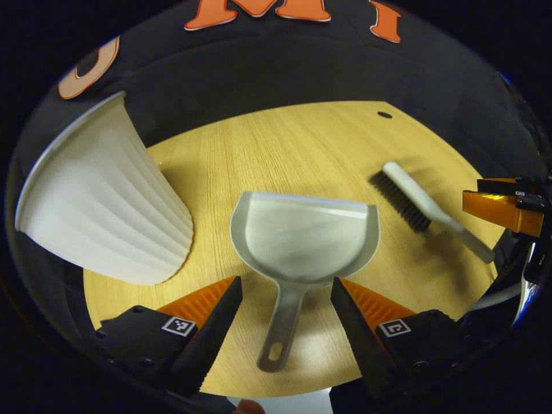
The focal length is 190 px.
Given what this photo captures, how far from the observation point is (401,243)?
0.599ft

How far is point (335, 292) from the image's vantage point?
125mm

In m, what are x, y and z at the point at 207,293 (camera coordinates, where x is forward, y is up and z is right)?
(0.105, -0.066, -0.047)

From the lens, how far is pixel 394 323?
0.058 meters

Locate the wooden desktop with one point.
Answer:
(289, 144)

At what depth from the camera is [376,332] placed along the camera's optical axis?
0.058 meters

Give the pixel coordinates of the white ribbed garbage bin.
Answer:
(105, 195)

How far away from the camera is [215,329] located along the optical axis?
73mm

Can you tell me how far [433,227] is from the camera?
0.607 ft

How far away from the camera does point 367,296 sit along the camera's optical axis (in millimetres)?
98

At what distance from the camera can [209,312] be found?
0.082 metres

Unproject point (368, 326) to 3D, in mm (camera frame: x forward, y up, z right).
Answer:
(65, -70, 46)

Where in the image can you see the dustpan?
[305, 241]
